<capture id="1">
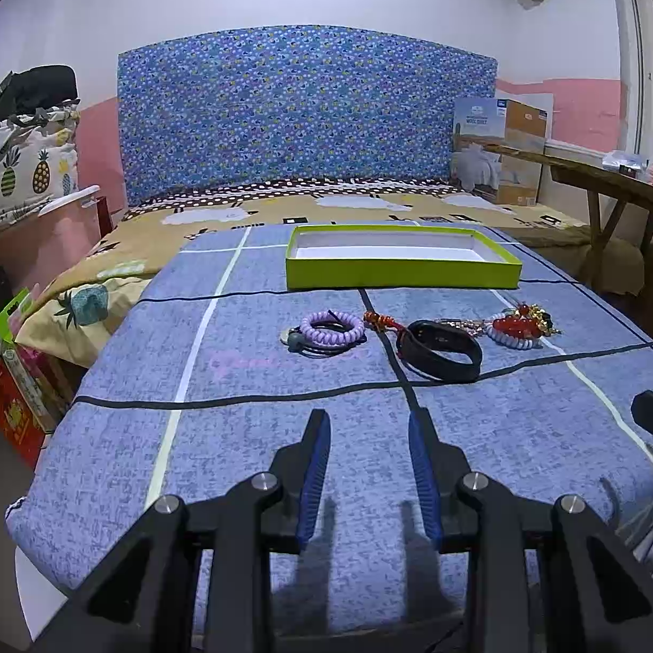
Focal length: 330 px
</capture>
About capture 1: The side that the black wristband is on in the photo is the right.
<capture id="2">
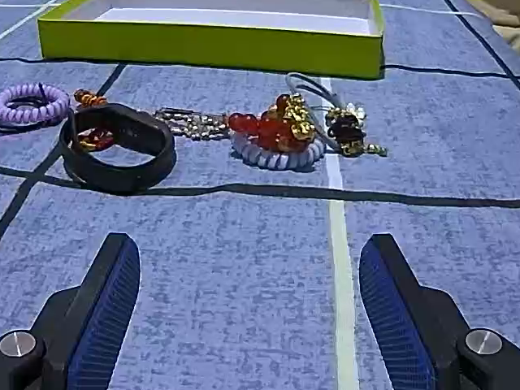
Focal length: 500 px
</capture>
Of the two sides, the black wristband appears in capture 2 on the left.
